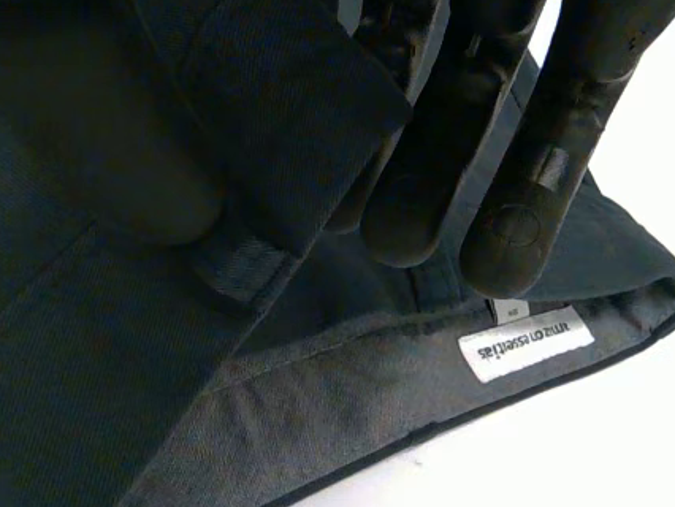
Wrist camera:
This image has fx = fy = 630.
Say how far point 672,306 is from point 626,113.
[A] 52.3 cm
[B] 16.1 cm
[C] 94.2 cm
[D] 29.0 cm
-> [B]
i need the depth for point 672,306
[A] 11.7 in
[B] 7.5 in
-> [A]
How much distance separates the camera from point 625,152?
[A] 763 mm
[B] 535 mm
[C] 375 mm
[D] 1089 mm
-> [C]
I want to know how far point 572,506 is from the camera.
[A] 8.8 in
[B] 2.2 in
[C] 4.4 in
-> [A]
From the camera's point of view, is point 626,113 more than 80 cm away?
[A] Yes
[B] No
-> [B]
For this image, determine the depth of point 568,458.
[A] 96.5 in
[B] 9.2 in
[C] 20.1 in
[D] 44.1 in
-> [B]
